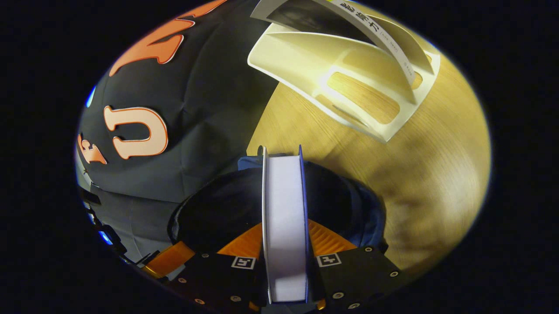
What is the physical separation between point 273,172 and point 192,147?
0.504 meters

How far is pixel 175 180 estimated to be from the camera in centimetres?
52.3

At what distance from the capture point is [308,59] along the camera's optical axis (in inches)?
8.21

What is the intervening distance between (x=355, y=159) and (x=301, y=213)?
6.81 inches

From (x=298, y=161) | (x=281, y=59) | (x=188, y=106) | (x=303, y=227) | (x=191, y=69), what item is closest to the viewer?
(x=303, y=227)

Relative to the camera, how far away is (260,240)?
9.8 cm

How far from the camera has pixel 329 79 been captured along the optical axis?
9.75 inches

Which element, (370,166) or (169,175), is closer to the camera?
(370,166)

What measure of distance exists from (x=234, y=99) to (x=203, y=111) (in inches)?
4.70

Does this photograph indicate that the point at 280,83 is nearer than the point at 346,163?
No

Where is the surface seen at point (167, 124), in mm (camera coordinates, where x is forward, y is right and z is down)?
(351, -392, -140)

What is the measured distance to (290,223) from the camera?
0.106 meters

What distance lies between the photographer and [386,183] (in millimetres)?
179

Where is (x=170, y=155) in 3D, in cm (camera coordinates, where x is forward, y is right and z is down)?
(45.2, -46.0, -2.4)

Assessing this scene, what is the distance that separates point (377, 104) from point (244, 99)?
421 mm

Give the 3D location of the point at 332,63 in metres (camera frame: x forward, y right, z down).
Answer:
(0.225, 0.117, -0.245)

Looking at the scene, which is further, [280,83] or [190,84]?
[280,83]

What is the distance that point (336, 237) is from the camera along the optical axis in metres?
0.092

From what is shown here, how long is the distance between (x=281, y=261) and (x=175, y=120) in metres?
0.516

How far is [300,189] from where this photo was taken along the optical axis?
12.1 centimetres

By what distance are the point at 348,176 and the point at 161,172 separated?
0.714m

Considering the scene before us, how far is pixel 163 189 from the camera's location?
508 millimetres

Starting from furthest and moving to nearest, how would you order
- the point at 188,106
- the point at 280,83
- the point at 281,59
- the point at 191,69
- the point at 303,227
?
the point at 280,83 > the point at 188,106 > the point at 191,69 > the point at 281,59 > the point at 303,227
